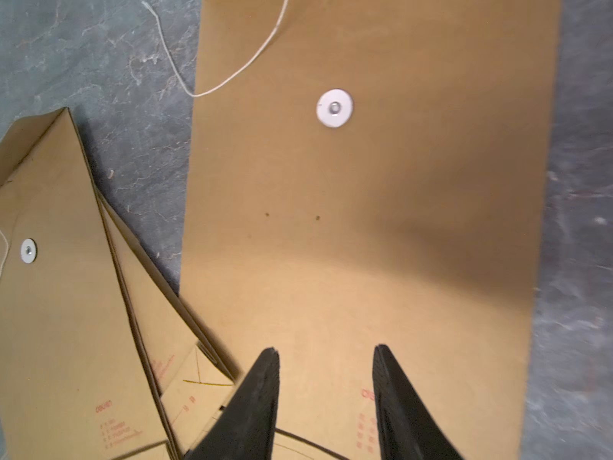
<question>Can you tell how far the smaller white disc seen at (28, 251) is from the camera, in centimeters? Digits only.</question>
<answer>27.7</answer>
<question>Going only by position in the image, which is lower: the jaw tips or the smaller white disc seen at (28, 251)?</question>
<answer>the jaw tips</answer>
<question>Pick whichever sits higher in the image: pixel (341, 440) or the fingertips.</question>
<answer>the fingertips</answer>
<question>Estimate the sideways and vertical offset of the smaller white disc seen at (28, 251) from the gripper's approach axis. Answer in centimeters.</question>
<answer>left: 32.3; down: 6.2</answer>
